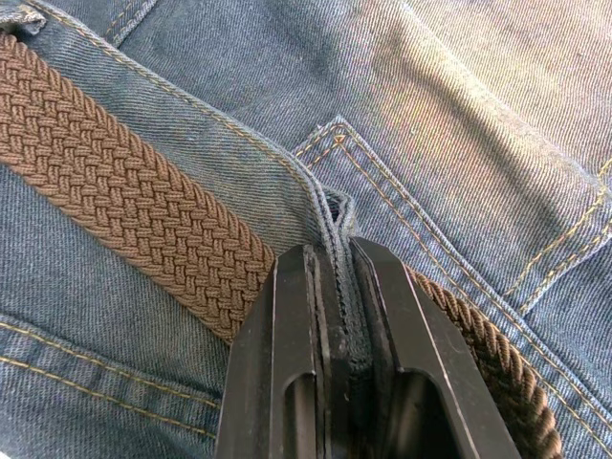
point (572, 411) distance from viewpoint	10.0 cm
the belt @ (125, 190)/point (348, 114) closer to camera	the belt @ (125, 190)
distance from the belt @ (125, 190) to point (572, 411)	13.6 cm
depth reading for point (60, 137)	10.5 cm
depth reading for point (312, 326)	6.3 cm
distance camera to point (149, 298)	10.2 cm
